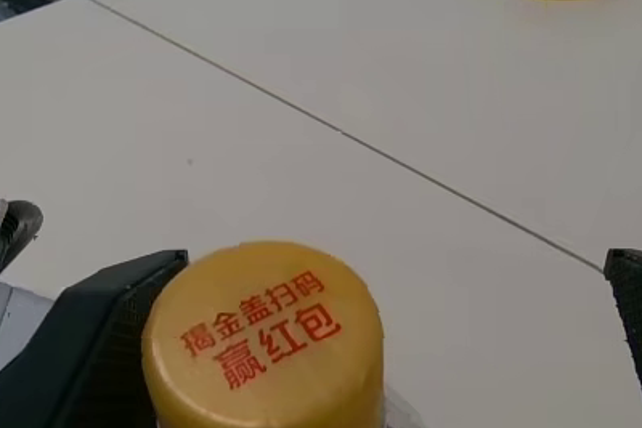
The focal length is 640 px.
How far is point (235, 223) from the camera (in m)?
0.323
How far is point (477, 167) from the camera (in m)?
0.343
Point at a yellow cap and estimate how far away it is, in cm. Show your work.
Pixel: (265, 337)
Opposite edges: (146, 377), (382, 377)
Size in pixels = 382 - 146 = 236 px
True size ~ 2.7 cm
Distance = focal length * true size / size in pixels = 640 * 2.7 / 236 = 7.3 cm
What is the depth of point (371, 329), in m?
0.078
